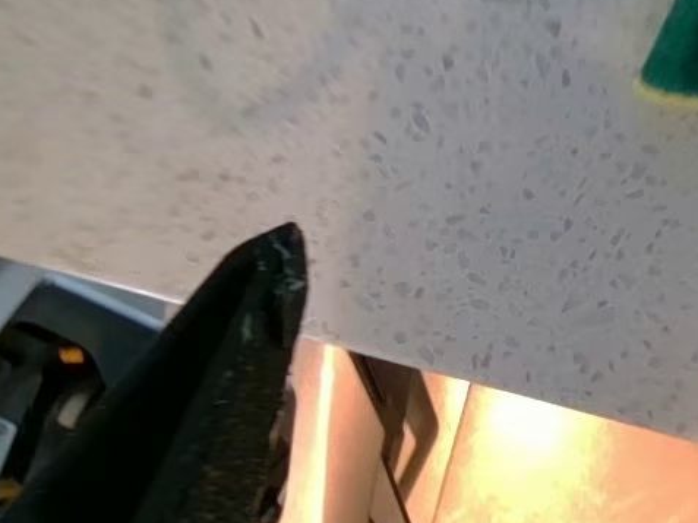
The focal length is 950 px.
the point at (126,259) depth estimate = 27.5 centimeters
the point at (186,421) observed depth = 9.7 centimeters
the point at (553,265) depth from viewpoint = 25.1 centimeters
camera range to the point at (149,227) = 27.2 centimeters
